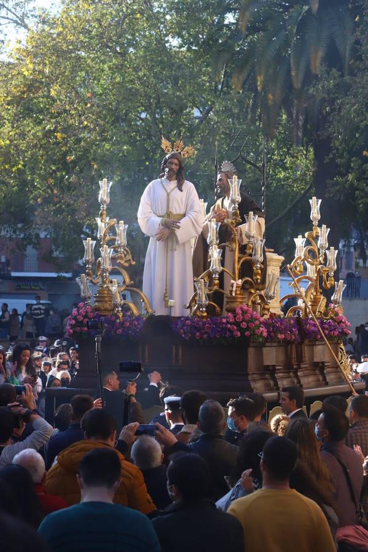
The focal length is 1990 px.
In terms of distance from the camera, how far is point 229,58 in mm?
54379

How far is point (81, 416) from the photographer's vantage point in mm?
13901

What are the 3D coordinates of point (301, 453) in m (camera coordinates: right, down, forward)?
(0.66, 1.00, 11.14)

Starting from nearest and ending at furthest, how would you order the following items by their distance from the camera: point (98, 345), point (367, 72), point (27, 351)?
1. point (98, 345)
2. point (27, 351)
3. point (367, 72)

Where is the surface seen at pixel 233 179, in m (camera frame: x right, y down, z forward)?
(0.63, -1.23, 25.41)

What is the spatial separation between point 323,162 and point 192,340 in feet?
102

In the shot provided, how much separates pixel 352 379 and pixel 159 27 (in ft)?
83.8

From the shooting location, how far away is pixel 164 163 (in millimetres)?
26852

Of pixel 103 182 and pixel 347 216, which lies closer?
pixel 103 182

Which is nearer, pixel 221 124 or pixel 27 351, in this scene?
pixel 27 351

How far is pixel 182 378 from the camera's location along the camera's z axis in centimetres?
2517

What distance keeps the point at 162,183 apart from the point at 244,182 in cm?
3175

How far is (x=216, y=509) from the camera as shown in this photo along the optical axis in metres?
8.84

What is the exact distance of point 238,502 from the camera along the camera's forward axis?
30.5ft

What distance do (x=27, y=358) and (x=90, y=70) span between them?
32.6 meters

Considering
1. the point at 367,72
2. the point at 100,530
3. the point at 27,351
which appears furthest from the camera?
the point at 367,72

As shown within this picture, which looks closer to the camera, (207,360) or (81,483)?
(81,483)

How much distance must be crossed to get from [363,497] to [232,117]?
4608cm

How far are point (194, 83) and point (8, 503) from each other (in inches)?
1923

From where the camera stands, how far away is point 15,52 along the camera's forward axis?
5959 cm

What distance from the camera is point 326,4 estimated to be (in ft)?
166

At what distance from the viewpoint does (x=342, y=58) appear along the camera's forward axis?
162 feet

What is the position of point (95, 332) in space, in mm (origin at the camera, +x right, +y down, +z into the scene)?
(-1127, 722, 25289)
